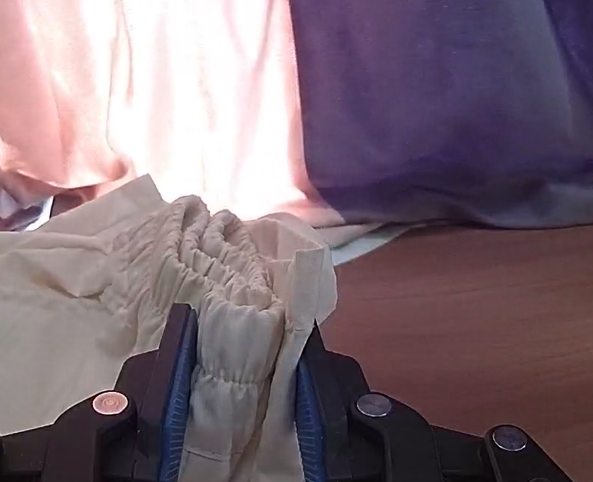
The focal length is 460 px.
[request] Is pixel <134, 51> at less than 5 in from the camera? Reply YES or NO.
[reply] NO.
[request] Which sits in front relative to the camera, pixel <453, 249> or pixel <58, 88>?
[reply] Pixel <58, 88>.
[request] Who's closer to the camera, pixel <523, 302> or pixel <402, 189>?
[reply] Pixel <523, 302>.
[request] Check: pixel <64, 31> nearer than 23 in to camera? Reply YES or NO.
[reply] YES.
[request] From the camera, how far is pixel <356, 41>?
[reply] Roughly 15 in.
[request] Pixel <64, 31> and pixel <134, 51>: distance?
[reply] Roughly 4 in.
